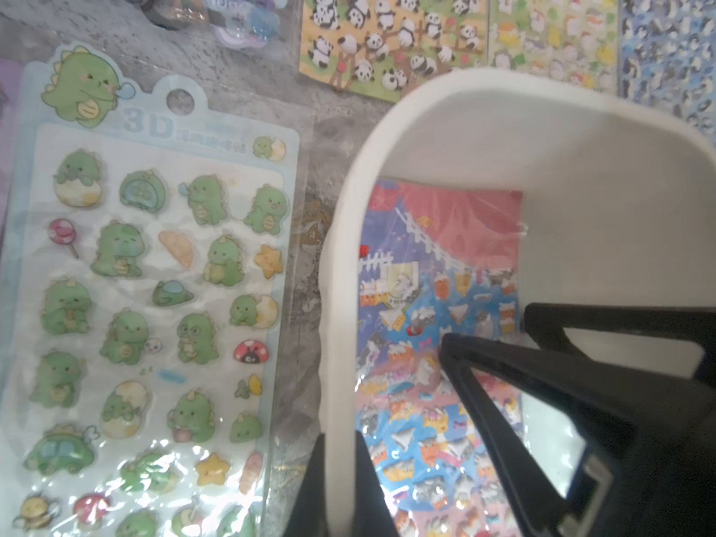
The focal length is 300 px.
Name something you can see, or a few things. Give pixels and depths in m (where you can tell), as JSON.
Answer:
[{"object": "green dinosaur sheet", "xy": [151, 303], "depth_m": 0.109}, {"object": "storage box", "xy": [386, 135]}, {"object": "panda sheet", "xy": [386, 41], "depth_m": 0.145}]

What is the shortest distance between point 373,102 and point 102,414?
0.161 metres

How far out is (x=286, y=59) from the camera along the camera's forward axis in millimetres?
128

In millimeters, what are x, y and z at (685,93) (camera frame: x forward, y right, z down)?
(217, 217, -109)

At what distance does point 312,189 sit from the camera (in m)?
0.130

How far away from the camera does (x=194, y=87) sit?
0.116m

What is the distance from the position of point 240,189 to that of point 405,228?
0.072m

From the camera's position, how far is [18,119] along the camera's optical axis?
9.7 cm

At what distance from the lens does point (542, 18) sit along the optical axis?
0.176 meters

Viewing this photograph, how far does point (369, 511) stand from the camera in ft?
0.203

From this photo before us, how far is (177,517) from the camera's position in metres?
0.109

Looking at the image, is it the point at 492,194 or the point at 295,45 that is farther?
the point at 492,194

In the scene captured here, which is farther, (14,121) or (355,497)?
(14,121)

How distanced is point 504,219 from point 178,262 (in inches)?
5.87

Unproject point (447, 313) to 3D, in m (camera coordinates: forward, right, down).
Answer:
(0.142, 0.041, 0.020)

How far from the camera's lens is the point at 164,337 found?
0.360ft

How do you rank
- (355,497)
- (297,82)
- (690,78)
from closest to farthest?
(355,497) < (297,82) < (690,78)

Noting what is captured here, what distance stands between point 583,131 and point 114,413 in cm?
18.6
